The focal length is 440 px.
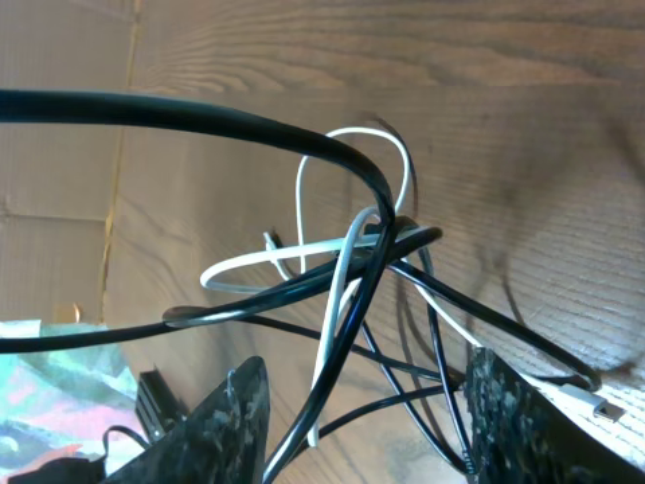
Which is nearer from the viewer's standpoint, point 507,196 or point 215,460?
point 215,460

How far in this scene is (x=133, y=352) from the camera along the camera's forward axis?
2.396ft

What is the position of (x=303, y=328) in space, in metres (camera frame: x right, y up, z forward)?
(-0.014, -0.067, 0.341)

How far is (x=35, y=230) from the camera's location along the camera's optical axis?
32.77 inches

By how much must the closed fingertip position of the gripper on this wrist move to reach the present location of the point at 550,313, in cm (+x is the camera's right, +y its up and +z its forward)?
(9.4, 0.2, 9.2)

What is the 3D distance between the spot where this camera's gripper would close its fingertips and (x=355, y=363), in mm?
203

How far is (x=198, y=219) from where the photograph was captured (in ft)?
1.730

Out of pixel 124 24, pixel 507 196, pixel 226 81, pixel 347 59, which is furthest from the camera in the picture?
pixel 124 24

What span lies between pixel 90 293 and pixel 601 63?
0.966 meters

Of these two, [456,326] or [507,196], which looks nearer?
[507,196]

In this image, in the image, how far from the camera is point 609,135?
17.0cm

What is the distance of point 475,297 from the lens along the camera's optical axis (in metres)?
0.218

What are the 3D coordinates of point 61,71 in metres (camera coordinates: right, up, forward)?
(-0.441, 0.289, 0.773)

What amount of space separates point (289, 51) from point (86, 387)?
91.3 centimetres

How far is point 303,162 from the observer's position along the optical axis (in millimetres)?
352

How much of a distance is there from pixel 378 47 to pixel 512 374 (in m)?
0.262

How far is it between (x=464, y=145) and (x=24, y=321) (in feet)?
3.068

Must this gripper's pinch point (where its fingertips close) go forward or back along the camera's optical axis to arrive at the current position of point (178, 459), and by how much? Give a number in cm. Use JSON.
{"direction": "back", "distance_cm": 3.1}

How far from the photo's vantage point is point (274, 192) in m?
0.386

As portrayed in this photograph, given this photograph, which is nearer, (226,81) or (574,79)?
(574,79)

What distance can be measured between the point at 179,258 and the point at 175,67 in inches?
10.72

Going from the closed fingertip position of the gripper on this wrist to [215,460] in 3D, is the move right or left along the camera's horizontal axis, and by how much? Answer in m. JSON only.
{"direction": "left", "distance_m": 0.024}

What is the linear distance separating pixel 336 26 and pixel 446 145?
0.500 ft

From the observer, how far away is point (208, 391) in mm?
480

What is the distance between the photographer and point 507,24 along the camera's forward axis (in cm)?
21.1

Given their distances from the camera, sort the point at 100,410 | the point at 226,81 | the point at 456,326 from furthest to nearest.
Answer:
the point at 100,410, the point at 226,81, the point at 456,326

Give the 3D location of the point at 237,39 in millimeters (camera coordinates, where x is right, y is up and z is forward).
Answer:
(-89, 214, 468)
